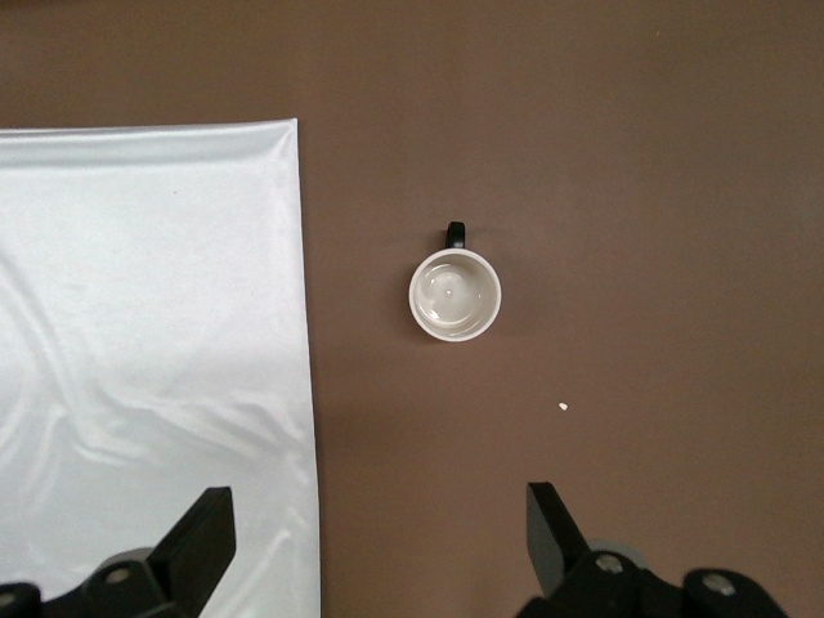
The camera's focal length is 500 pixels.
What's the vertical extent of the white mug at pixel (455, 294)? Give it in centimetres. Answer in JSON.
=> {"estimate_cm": 4.7}
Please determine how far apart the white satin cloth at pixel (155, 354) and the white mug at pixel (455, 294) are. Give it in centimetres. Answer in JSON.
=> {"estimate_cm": 36.4}
